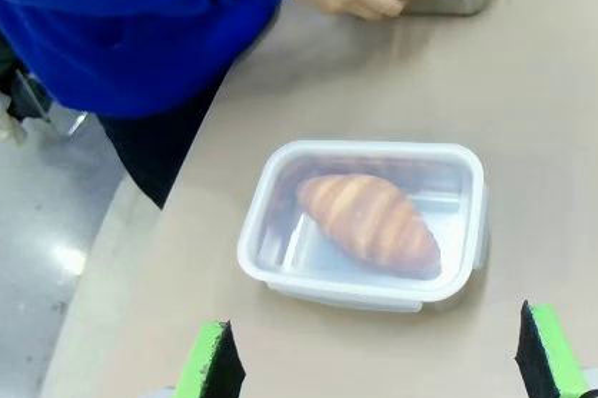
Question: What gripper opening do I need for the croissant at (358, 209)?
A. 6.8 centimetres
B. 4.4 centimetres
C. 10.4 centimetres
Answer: A. 6.8 centimetres

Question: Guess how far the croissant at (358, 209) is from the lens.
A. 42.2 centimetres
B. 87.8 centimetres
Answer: A. 42.2 centimetres

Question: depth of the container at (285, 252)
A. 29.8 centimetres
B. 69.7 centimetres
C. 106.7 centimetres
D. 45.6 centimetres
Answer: D. 45.6 centimetres

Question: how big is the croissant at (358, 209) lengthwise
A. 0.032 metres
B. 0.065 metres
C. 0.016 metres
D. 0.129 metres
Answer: D. 0.129 metres

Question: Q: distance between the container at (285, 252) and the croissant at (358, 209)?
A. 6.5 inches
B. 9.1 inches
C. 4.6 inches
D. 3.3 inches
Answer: D. 3.3 inches

